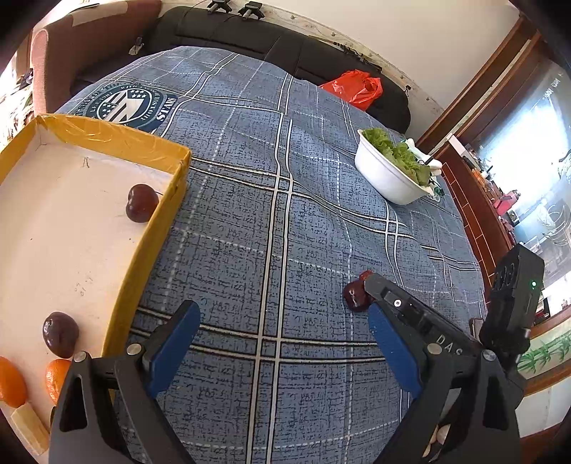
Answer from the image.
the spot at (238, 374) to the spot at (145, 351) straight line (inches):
3.3
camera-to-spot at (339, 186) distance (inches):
10.7
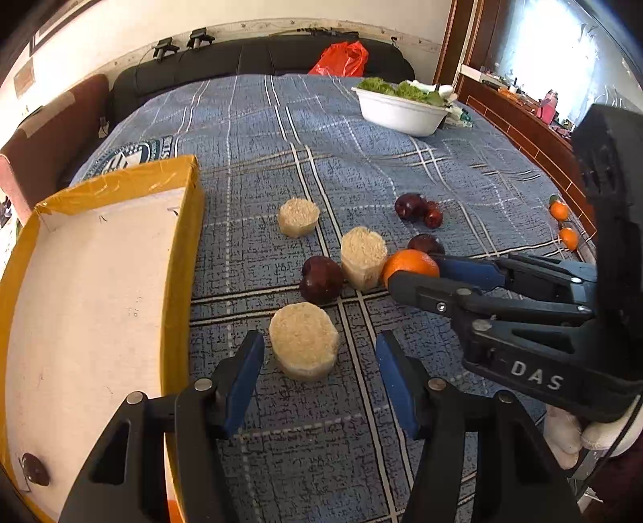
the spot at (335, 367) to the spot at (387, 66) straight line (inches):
63.5
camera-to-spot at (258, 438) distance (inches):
4.2
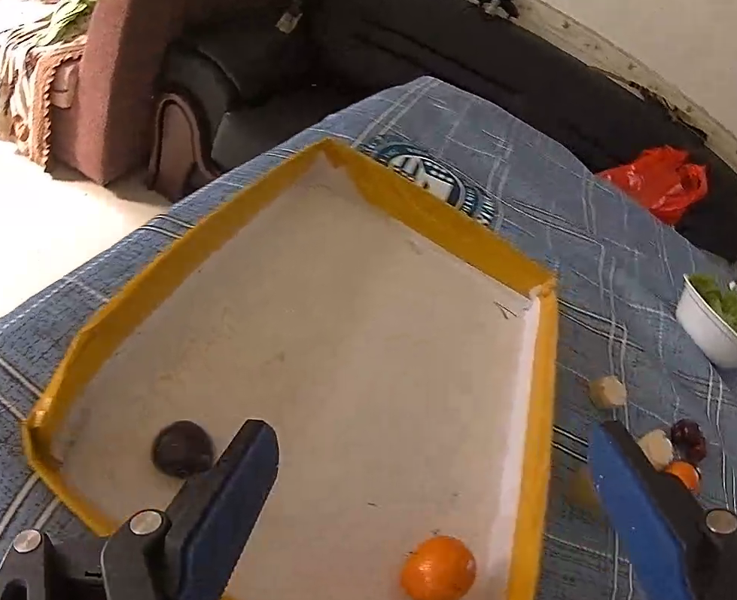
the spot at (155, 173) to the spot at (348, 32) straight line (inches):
32.1
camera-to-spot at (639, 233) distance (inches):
25.4
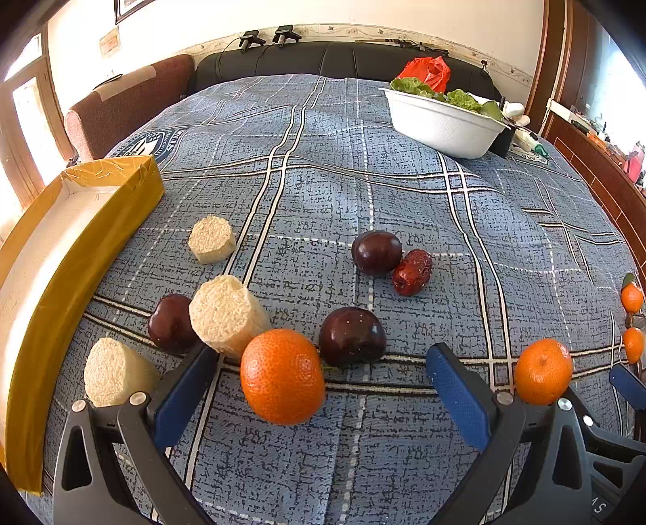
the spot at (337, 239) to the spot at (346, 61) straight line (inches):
53.4
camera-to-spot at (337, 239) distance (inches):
6.1
